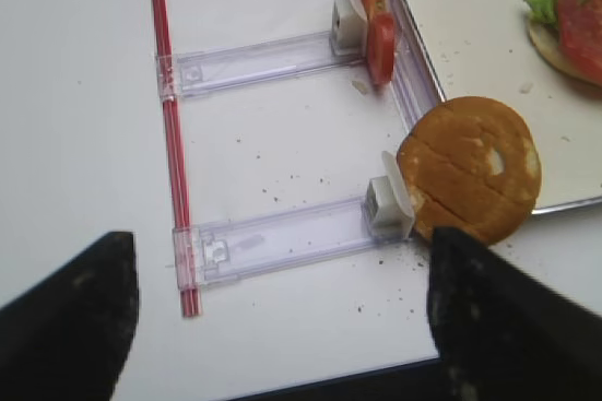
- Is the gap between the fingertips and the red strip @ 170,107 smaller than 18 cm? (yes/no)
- no
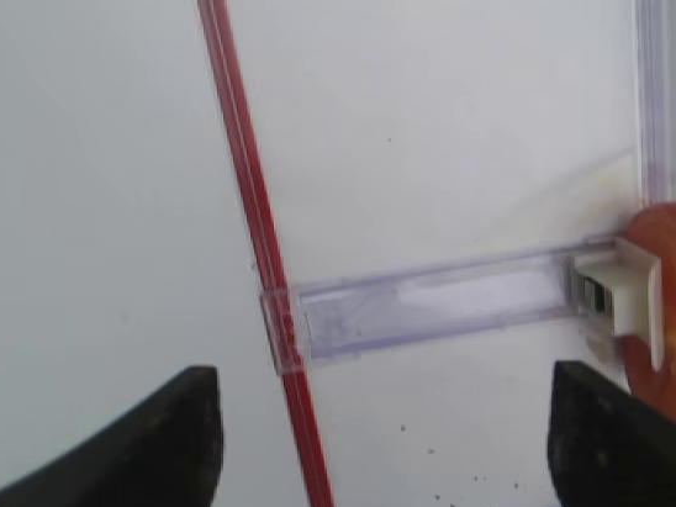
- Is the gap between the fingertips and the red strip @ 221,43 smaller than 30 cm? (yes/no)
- yes
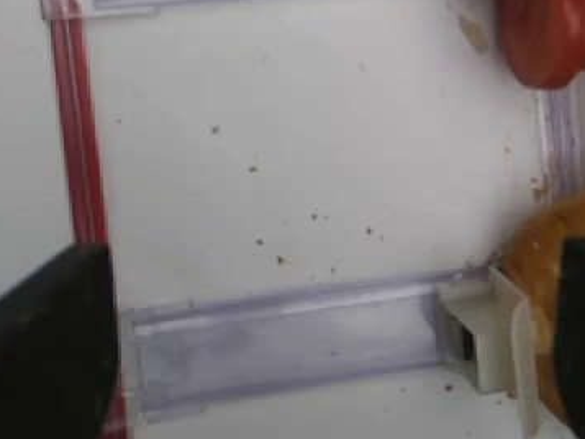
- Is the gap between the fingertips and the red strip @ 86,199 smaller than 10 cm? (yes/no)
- no
